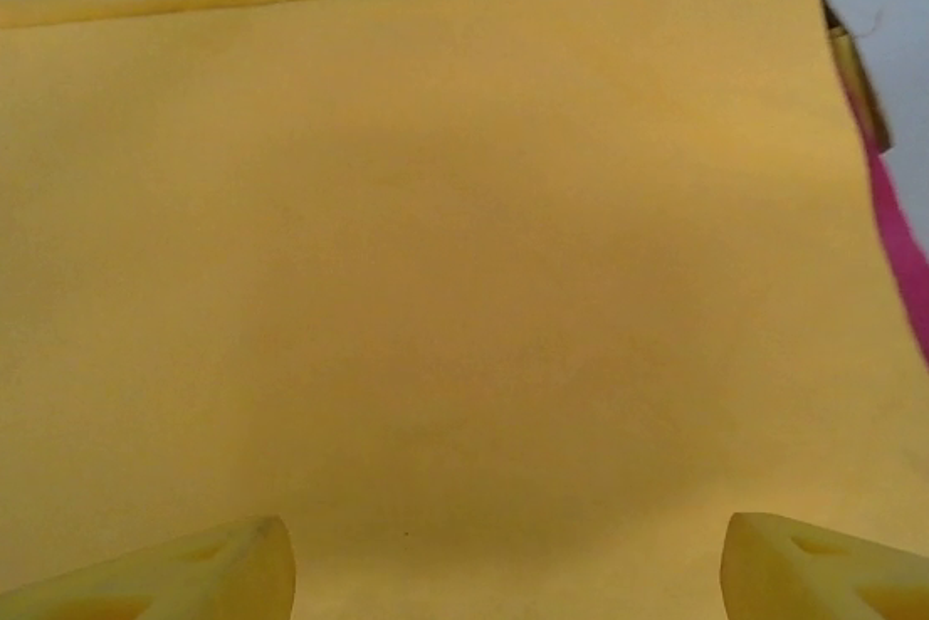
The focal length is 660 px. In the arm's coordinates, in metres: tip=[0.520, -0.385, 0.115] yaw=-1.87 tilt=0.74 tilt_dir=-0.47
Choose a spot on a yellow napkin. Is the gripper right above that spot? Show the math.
Yellow napkin: at (486, 278)
Where the gripper would land: (481, 534)
Error right in the image: about 0.001 m
Error up in the image: about 0.051 m
Image right, in the arm's axes = (cos(yaw), sin(yaw)) = (cos(-1.87), sin(-1.87)) = (-0.295, -0.956)
Image up, in the arm's axes = (-sin(yaw), cos(yaw)) = (0.956, -0.295)
Move = error right * image right + error up * image up = 0.001 * (-0.295, -0.956) + 0.051 * (0.956, -0.295) = (0.048, -0.016) m
Goal = tip + move = (0.520, -0.385) + (0.048, -0.016) = (0.568, -0.401) m
Distance to move = sqrt(0.048^2 + (-0.016)^2) = 0.051 m
Lined up (within 0.02 m)? 0.051 >= 0.02, so no
